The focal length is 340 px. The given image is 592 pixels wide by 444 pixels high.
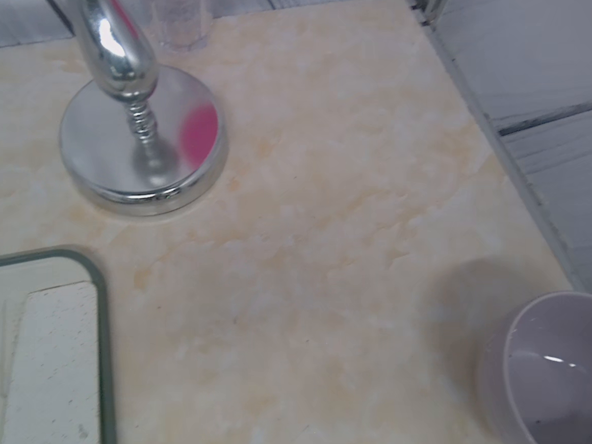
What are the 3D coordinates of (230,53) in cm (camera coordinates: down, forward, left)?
(-16.8, 38.4, 7.3)

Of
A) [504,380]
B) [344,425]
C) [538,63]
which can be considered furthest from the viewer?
[538,63]

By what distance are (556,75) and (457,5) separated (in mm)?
160

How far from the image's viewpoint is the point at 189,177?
0.282m

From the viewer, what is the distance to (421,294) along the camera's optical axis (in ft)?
0.953

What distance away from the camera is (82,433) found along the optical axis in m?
0.200

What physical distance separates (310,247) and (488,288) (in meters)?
0.153

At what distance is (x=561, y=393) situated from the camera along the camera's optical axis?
26.2cm

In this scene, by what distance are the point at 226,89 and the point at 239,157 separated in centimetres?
8.1

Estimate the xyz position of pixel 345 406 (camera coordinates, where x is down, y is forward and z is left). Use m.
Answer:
(0.124, 0.240, -0.035)

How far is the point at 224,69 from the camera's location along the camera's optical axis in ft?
1.219

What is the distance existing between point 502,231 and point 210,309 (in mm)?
269

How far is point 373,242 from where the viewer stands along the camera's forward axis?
12.02 inches

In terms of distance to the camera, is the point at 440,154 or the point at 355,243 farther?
the point at 440,154

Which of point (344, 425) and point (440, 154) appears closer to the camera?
point (344, 425)

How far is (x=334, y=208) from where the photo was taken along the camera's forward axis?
1.032ft

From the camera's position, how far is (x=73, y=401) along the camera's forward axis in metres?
0.207

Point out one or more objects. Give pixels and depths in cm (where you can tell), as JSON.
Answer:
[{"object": "knife blade", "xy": [49, 358], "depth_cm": 21.7}, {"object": "chrome glass stand", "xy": [145, 157]}, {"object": "lilac bowl", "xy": [591, 400], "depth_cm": 25.5}]
